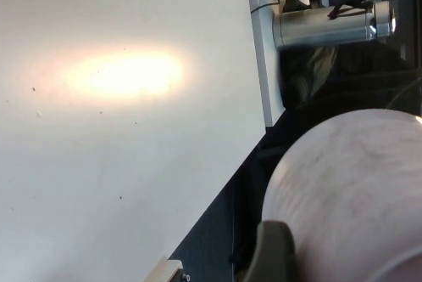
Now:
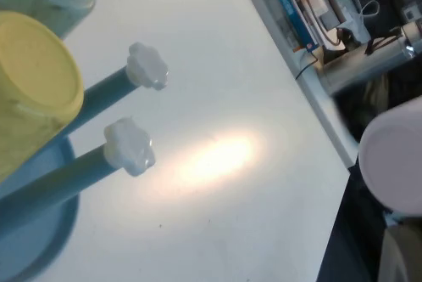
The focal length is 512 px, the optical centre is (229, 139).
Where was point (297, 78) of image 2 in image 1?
[253, 13]
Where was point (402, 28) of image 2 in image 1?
[374, 4]
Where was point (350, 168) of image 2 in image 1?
[267, 128]
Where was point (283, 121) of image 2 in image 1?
[223, 48]
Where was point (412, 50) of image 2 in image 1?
[374, 31]
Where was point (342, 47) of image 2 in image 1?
[307, 2]
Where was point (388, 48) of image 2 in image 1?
[352, 20]
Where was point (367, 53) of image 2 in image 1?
[330, 16]
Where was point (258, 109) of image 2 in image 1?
[201, 21]
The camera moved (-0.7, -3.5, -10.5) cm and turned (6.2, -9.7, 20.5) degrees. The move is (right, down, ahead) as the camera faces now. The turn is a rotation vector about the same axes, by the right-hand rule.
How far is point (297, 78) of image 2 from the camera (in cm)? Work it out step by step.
Match in image 1: (253, 13)
Lens distortion: small
Without the rotation = (253, 13) rotated by (-6.2, 9.7, -20.5) degrees = (302, 52)
Disparity in y = 52 − 78 = -26 px
Pixels from centre = 52 − 139 = -87 px
Depth = (focal length × move down − pixels from centre × move ahead) / disparity = (512 × (-3.5) − (-87) × (-10.5)) / (-26) = (-1792 − 913.5) / (-26) = -2705.5 / (-26) = 104.1 cm
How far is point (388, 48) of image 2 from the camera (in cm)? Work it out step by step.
Match in image 1: (352, 20)
Lens distortion: small
Without the rotation = (352, 20) rotated by (-6.2, 9.7, -20.5) degrees = (400, 20)
Disparity in y = 20 − 48 = -28 px
Pixels from centre = 20 − 139 = -119 px
Depth = (focal length × move down − pixels from centre × move ahead) / disparity = (512 × (-3.5) − (-119) × (-10.5)) / (-28) = (-1792 − 1249.5) / (-28) = -3041.5 / (-28) = 108.6 cm
